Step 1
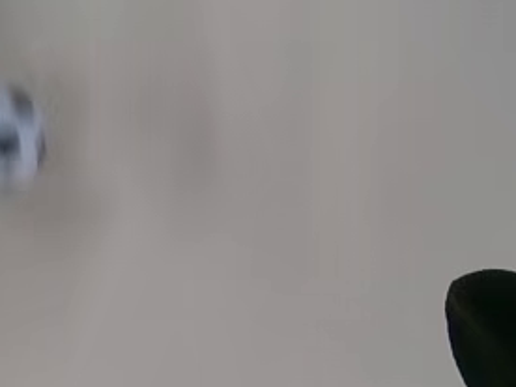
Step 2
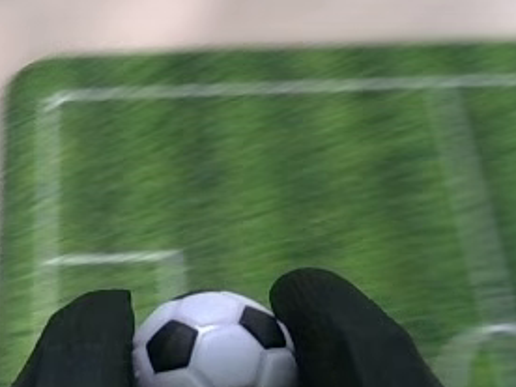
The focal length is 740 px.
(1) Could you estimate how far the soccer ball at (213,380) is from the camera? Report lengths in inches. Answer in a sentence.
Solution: In camera coordinates, the soccer ball at (213,380) has a depth of 3.2 inches.
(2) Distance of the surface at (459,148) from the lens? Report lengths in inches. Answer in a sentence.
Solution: The estimated depth of the surface at (459,148) from the camera is 7.9 inches.
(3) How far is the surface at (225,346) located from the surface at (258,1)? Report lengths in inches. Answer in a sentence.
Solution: The distance separating the surface at (225,346) and the surface at (258,1) is roughly 6.3 inches.
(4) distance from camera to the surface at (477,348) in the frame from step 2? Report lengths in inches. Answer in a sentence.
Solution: The surface at (477,348) in the frame from step 2 sits 6.9 inches from the camera.
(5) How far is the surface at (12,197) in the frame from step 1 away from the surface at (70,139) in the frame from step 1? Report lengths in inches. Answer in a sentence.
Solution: The surface at (12,197) in the frame from step 1 and the surface at (70,139) in the frame from step 1 sit about 0.9 inches from each other.
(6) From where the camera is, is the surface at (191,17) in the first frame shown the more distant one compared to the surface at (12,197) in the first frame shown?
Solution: yes
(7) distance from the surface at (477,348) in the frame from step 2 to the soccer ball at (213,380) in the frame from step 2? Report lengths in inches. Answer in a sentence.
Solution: The 3D distance between the surface at (477,348) in the frame from step 2 and the soccer ball at (213,380) in the frame from step 2 comes to 4.3 inches.
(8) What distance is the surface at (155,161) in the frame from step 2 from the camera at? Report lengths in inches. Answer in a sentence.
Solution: From the lens, the surface at (155,161) in the frame from step 2 is about 7.6 inches away.
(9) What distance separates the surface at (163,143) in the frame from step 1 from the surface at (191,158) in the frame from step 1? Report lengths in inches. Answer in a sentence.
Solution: A string stretched from the surface at (163,143) in the frame from step 1 to the surface at (191,158) in the frame from step 1 would measure 0.3 inches.
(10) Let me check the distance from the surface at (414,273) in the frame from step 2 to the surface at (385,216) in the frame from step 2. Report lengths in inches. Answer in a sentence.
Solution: The Euclidean distance from the surface at (414,273) in the frame from step 2 to the surface at (385,216) in the frame from step 2 measures 0.6 inches.
